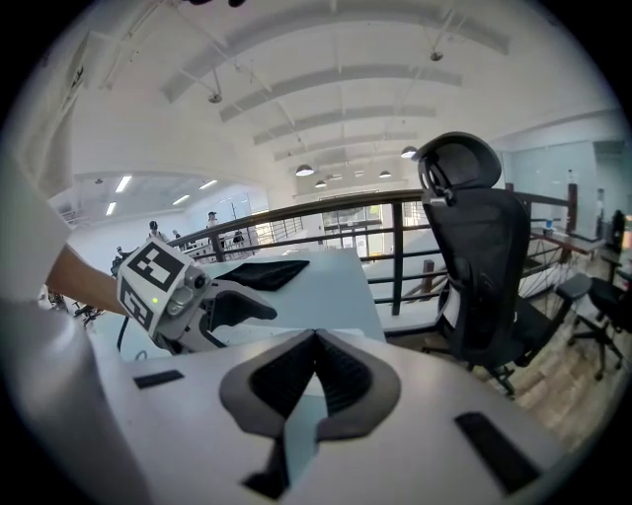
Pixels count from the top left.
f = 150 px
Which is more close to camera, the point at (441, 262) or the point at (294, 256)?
point at (294, 256)
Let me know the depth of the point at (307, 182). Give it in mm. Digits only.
5854
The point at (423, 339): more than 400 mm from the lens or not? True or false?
true
